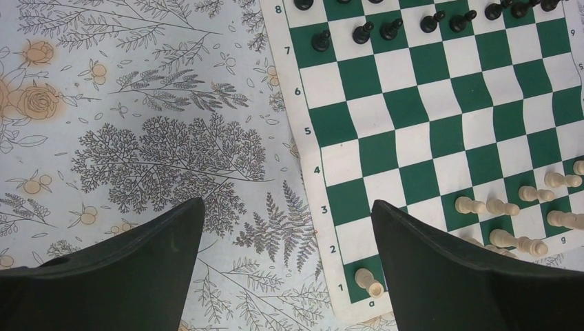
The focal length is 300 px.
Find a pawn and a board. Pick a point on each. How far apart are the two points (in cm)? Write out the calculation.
Pawn: at (390, 27), depth ≈ 27.1 cm
Board: at (434, 116), depth ≈ 28.7 cm
Offset in the image plane ≈ 9.3 cm
Depth offset = 28.7 − 27.1 = 1.6 cm
Distance = √(offset in the image plane² + depth offset²) = √(9.3² + 1.6²) = 9.4 cm
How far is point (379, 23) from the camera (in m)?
0.28
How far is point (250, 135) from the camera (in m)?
0.26
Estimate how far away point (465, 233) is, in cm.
29.3
